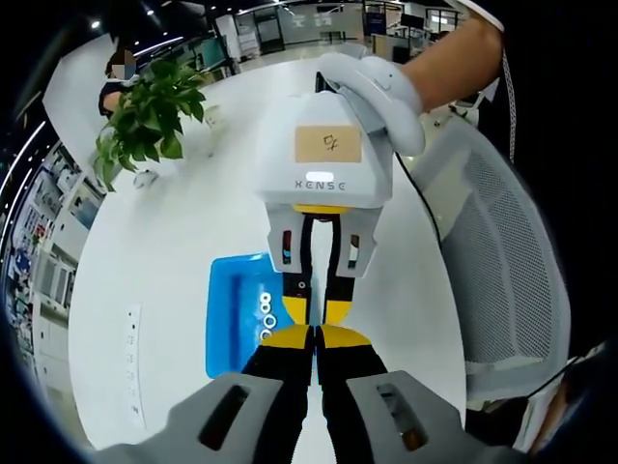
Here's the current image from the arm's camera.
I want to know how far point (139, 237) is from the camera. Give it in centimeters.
38.5 centimetres.
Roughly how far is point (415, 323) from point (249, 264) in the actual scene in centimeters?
24.6 centimetres.
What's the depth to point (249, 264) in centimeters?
27.5 centimetres.
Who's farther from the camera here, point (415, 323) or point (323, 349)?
Point (415, 323).
